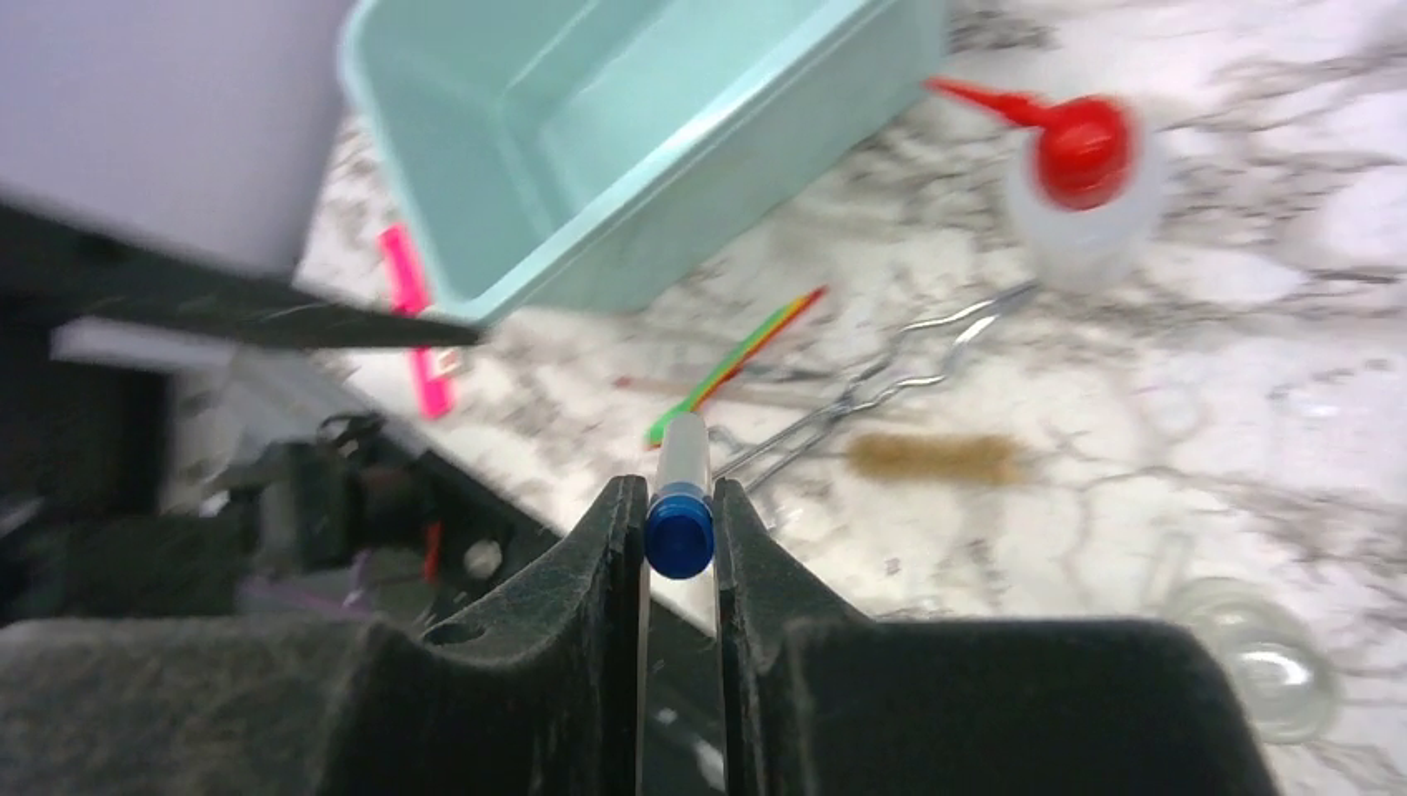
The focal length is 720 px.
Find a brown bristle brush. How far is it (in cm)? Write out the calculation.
Location: (891, 456)
Opposite edges: (846, 457), (1019, 460)
Size in the image = √((1019 - 846)² + (460 - 457)²) = 173 px
Physical size ≈ 9.0 cm
Distance from the camera = focal length × physical size / size in the image = 720 × 9.0 / 173 = 37.5 cm
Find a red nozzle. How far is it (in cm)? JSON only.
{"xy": [1082, 145], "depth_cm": 22.7}
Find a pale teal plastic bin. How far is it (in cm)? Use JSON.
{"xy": [598, 128], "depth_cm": 49.5}
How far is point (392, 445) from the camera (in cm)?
57.7
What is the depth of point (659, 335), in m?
0.47
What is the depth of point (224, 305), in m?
0.16
